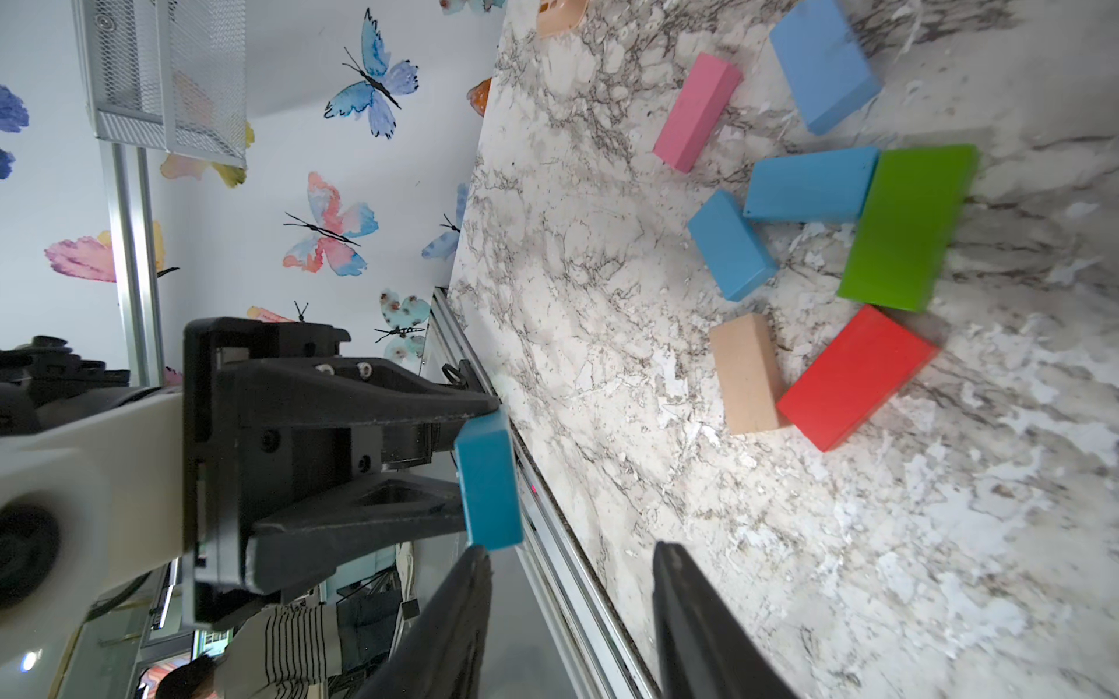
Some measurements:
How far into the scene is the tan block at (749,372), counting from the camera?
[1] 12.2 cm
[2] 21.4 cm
2
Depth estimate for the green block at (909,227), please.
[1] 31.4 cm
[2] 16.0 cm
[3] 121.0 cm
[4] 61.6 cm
2
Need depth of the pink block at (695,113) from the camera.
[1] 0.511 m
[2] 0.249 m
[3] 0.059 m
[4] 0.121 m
2
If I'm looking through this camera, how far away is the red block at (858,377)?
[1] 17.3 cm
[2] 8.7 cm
1
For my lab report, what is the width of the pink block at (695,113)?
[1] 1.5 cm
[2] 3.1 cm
2
